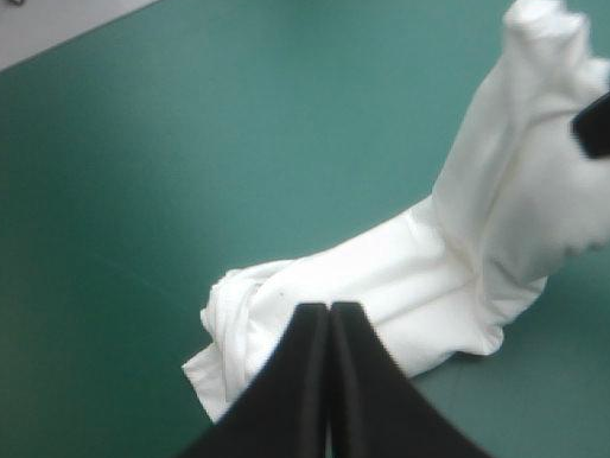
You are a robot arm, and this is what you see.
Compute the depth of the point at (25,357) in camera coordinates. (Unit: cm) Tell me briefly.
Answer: Maybe 47.4 centimetres.
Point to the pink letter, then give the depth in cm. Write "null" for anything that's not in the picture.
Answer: null
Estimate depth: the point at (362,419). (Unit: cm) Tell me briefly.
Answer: Around 7.7 centimetres.
